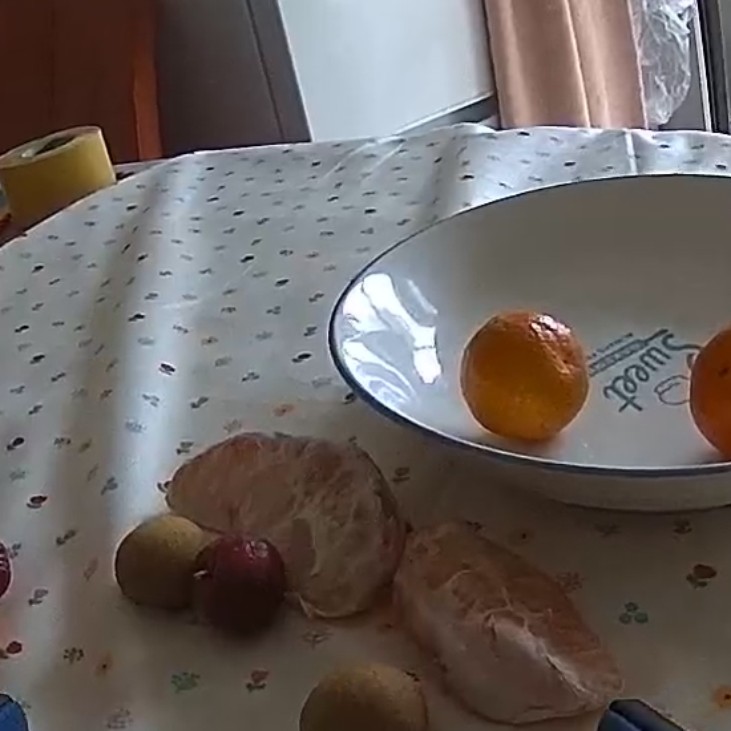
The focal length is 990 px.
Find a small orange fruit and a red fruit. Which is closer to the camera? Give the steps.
Small orange fruit: at (526, 368), depth ≈ 28.5 cm
Red fruit: at (238, 578), depth ≈ 25.7 cm
Depths: 25.7 < 28.5
Closer to the camera: red fruit
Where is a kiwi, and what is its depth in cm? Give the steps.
Location: (363, 722)
Endpoints: (301, 721), (427, 721)
Span in the image = 427 - 301 = 126 px
Physical span ≈ 2.8 cm
Depth = focal length * physical span / span in the image = 990 * 2.8 / 126 = 22.0 cm
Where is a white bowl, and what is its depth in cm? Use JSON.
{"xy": [645, 266], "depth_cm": 36.3}
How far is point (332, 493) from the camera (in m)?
0.279
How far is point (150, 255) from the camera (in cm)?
50.1
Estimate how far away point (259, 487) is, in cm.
29.6
